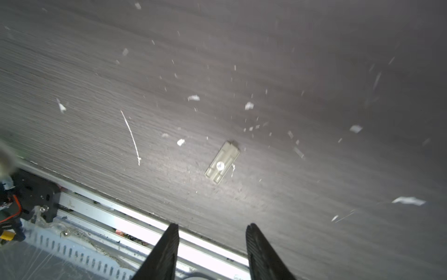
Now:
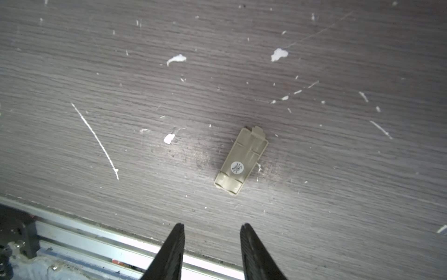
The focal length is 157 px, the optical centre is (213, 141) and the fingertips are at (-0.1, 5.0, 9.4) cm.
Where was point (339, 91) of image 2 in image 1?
[278, 129]
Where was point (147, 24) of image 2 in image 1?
[180, 77]
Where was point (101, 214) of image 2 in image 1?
[118, 190]
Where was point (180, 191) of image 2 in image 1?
[181, 178]
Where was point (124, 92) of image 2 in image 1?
[158, 110]
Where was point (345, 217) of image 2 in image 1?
[282, 206]
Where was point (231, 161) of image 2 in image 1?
[217, 161]
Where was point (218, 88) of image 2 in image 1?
[215, 117]
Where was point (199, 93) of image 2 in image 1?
[203, 118]
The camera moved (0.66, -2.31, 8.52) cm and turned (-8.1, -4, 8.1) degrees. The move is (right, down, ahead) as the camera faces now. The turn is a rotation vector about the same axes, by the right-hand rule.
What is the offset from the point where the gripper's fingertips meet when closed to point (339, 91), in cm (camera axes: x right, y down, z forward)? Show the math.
Same point in image 1: (278, 129)
Lens distortion: small
Without the rotation = (278, 129) rotated by (8.1, 4, -8.1) degrees = (289, 95)
Parallax in x = 289 - 339 = -50 px
Pixels from centre = 289 - 213 = 76 px
Depth = (focal length × move right - pixels from centre × move ahead) / parallax = (157 × 0.66 - 76 × 8.52) / (-50) = (103.62 - 647.52) / (-50) = -543.9 / (-50) = 10.9 cm
Right of the camera ≈ 8.9 cm
Down from the camera ≈ -3.3 cm
From the fingertips = (right, down, depth) - fingertips = (8.9, -3.3, 10.9) - (-0.1, 5.0, 9.4) = (9.0, -8.3, 1.5) cm
Between the fingers? no
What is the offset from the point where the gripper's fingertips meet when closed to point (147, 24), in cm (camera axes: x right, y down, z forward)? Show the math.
Same point in image 1: (180, 77)
Lens distortion: small
Without the rotation = (180, 77) rotated by (8.1, 4, -8.1) degrees = (179, 56)
Parallax in x = 179 - 147 = 32 px
Pixels from centre = 179 - 213 = -34 px
Depth = (focal length × move right - pixels from centre × move ahead) / parallax = (157 × 0.66 - (-34) × 8.52) / 32 = (103.62 - (-289.68)) / 32 = 393.3 / 32 = 12.3 cm
Right of the camera ≈ -5.2 cm
Down from the camera ≈ -8.7 cm
From the fingertips = (right, down, depth) - fingertips = (-5.2, -8.7, 12.3) - (-0.1, 5.0, 9.4) = (-5.1, -13.7, 2.9) cm
Between the fingers? no
